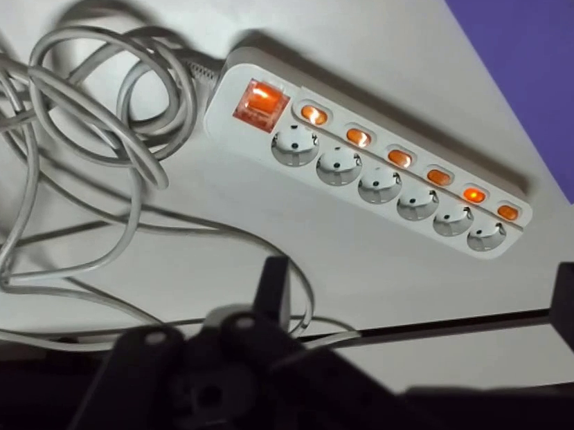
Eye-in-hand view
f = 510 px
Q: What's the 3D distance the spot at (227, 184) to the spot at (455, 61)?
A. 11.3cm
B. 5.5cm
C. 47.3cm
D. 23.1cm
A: D. 23.1cm
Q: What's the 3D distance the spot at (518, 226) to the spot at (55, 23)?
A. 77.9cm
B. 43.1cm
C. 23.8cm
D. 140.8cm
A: B. 43.1cm
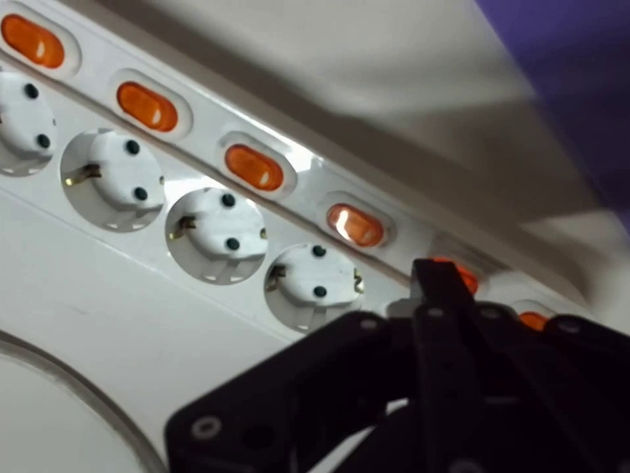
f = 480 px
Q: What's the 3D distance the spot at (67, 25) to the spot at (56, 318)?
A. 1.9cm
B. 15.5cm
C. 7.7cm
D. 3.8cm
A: B. 15.5cm
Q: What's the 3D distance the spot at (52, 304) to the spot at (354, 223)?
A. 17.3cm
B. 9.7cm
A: A. 17.3cm
